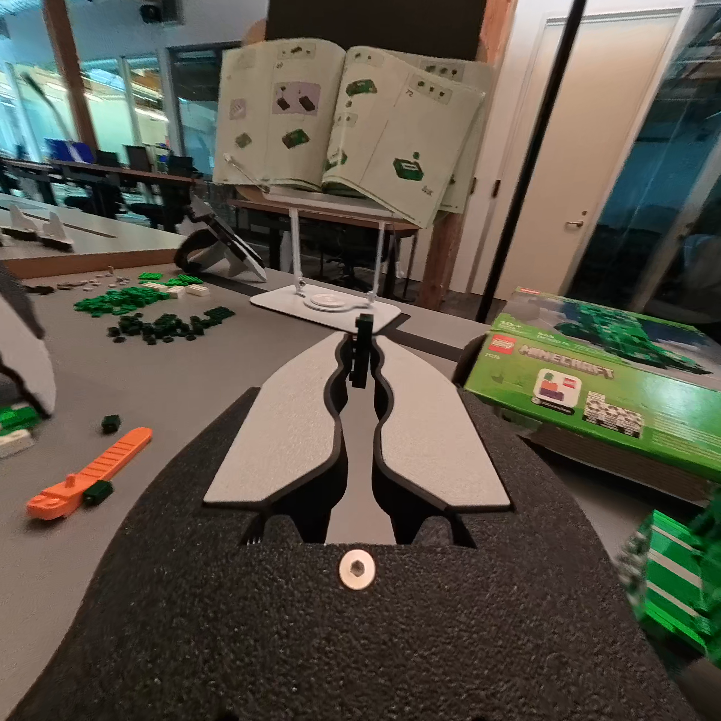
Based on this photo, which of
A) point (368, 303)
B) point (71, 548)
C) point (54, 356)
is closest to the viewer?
point (71, 548)

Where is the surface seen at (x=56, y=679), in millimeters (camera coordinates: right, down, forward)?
(-42, 44, 41)

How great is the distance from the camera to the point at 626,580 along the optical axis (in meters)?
0.14

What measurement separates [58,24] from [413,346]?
5777 millimetres

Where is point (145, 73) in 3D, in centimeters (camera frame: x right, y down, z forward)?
(-328.7, -438.2, 461.7)

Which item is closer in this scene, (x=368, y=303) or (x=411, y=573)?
(x=411, y=573)

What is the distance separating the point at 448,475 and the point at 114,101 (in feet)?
24.38

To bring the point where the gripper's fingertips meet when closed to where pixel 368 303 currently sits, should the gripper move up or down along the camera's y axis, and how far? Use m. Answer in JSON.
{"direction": "up", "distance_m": 0.091}

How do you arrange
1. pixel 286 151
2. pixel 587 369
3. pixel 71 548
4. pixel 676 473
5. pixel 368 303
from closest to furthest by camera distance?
pixel 71 548
pixel 676 473
pixel 587 369
pixel 286 151
pixel 368 303

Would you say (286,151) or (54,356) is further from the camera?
(286,151)

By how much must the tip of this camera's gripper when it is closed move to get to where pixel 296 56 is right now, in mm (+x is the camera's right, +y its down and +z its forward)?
(-83, -386, 251)

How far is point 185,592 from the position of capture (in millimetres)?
46

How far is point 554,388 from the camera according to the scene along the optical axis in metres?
0.24

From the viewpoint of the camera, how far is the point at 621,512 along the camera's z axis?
209 millimetres

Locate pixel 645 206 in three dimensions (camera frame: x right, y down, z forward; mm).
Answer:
(2623, -1418, 2782)

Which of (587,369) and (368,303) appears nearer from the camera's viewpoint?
(587,369)

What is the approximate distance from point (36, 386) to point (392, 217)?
40.6cm

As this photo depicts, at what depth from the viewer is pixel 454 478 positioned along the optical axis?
68mm

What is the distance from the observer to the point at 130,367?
294 millimetres

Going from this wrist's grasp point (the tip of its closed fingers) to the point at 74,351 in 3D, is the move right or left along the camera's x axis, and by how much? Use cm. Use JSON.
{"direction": "left", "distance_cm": 28.9}

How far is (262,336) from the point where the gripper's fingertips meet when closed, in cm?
27.8

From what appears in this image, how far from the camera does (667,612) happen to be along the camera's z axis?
11.1cm

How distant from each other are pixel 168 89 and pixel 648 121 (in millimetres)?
5957

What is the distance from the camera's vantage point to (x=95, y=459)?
0.623 ft

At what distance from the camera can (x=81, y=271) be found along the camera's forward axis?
0.53 m

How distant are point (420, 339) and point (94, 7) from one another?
292.89 inches

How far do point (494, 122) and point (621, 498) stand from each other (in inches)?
149.77
